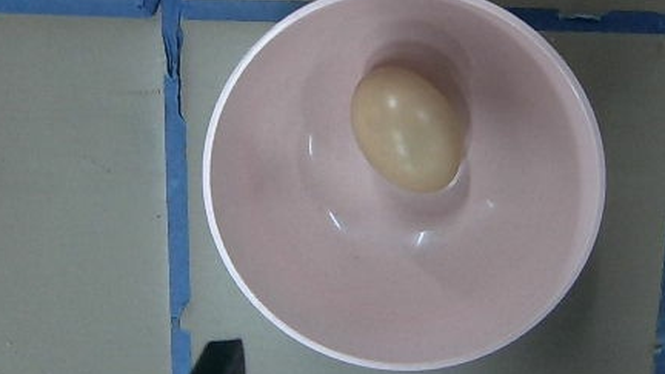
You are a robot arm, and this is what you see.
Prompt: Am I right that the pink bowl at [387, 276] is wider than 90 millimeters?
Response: Yes.

